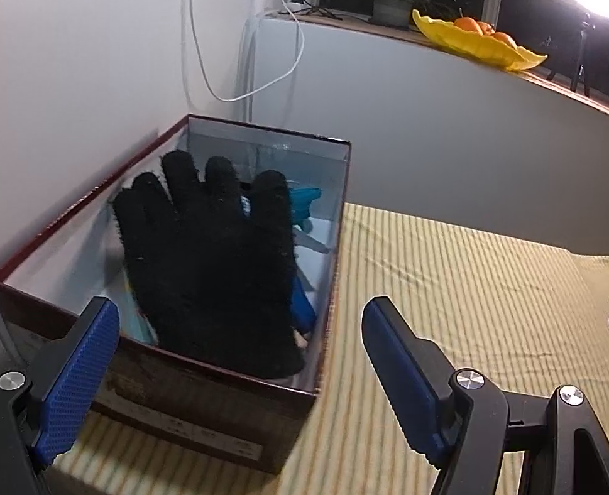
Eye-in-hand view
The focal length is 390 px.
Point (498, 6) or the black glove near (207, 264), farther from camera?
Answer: point (498, 6)
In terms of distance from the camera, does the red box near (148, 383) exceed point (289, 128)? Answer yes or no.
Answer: No.
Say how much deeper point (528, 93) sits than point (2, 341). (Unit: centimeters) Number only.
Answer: 41.4
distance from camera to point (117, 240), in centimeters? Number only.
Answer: 30.6
